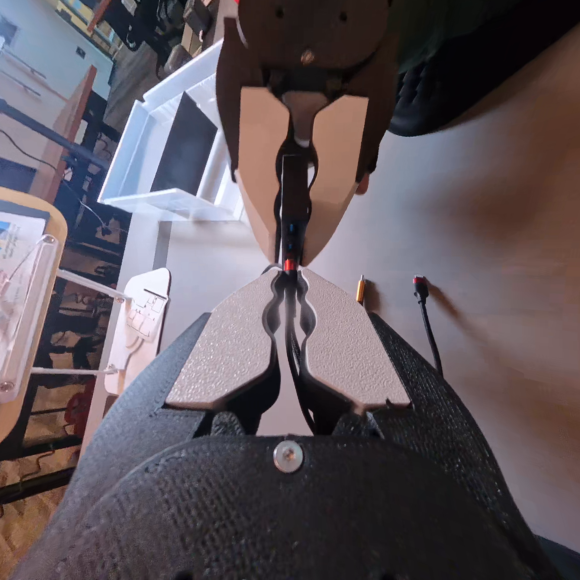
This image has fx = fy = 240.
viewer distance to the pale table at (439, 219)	21.5cm
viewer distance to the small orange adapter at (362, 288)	23.0cm
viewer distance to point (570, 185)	17.2cm
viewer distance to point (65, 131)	151.2cm
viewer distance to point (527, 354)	16.4cm
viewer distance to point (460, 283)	19.4cm
